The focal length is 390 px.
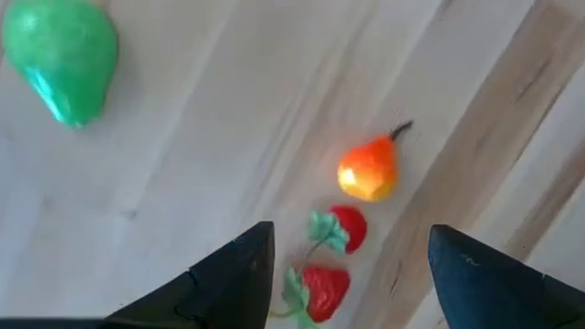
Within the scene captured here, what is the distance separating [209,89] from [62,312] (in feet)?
0.518

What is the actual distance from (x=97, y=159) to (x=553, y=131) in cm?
25.5

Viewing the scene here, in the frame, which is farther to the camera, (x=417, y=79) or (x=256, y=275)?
(x=417, y=79)

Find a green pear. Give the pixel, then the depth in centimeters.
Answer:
(61, 38), 18.2 centimeters

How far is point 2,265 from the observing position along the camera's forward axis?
0.223 metres

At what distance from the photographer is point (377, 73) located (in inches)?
8.09

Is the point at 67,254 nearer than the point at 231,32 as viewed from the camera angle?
No

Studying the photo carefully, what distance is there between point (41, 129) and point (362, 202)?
176 millimetres

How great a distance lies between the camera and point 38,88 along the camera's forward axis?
0.190 metres

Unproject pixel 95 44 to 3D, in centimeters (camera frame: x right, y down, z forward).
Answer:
(-9.2, -5.6, 18.9)

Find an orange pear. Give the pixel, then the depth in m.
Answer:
(367, 169), 0.191 m

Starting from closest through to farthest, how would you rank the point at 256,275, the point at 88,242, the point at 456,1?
the point at 256,275
the point at 456,1
the point at 88,242

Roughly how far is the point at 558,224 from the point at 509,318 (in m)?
0.202

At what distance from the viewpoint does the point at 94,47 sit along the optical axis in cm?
18.9

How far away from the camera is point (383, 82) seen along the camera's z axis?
20.6 centimetres

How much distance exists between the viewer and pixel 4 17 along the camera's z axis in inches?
7.74

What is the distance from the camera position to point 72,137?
0.688ft

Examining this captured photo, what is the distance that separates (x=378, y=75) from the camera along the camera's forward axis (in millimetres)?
206

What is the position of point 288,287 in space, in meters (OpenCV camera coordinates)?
(-0.002, 0.073, 0.226)
